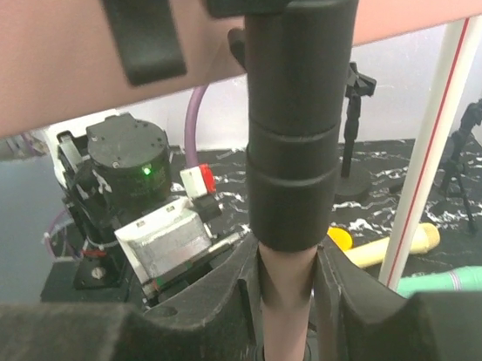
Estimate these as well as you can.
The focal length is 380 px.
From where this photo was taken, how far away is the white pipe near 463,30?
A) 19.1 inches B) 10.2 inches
B)
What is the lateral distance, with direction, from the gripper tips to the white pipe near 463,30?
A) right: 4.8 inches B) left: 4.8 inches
A)
